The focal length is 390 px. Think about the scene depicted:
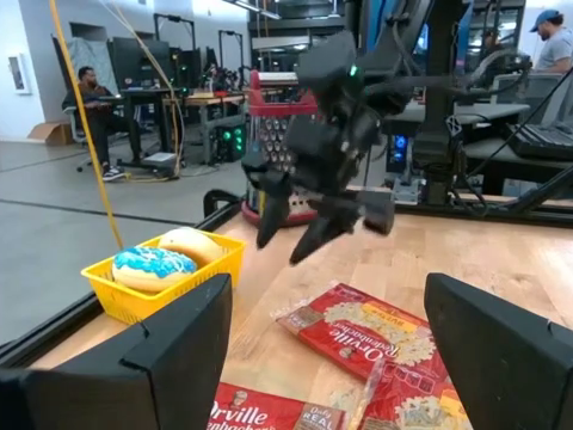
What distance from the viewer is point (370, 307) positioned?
1.329 feet

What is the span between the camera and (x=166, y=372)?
6.5cm

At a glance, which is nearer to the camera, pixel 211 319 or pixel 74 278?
pixel 211 319

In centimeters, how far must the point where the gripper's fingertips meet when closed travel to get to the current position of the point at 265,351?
28.0

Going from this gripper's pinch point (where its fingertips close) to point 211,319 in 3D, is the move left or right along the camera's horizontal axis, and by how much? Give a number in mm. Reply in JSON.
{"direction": "left", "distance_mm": 28}

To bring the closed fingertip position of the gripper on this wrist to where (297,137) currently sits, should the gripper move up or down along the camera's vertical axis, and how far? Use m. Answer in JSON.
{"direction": "up", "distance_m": 0.096}

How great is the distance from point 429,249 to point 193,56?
15.221 ft

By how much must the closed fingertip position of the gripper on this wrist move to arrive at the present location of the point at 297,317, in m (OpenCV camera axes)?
(0.000, 0.084, 0.286)

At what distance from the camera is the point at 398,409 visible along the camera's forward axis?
0.274 meters

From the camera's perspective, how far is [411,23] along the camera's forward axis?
480 millimetres

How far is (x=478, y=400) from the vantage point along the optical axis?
8.1 cm

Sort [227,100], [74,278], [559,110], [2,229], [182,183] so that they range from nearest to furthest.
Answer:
[559,110], [74,278], [2,229], [182,183], [227,100]

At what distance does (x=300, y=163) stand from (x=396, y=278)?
0.201m

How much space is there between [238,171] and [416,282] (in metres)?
4.002

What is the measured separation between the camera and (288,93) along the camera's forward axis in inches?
25.04

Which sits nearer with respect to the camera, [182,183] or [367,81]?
[367,81]

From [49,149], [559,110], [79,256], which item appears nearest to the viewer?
[559,110]

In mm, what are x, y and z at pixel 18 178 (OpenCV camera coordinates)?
(-2909, -395, 4213)

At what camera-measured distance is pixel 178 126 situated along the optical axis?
4.518m

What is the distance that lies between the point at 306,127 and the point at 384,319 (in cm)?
20.6

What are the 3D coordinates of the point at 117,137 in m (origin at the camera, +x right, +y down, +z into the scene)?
(-2.082, -0.949, 4.798)

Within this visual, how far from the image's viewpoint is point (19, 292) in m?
2.052

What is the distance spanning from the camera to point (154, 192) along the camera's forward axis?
12.103 ft

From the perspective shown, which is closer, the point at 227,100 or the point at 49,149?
the point at 227,100

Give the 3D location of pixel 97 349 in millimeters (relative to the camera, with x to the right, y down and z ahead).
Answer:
(-32, 23, 65)

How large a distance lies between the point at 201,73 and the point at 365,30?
161.93 inches

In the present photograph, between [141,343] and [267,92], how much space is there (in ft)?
1.960
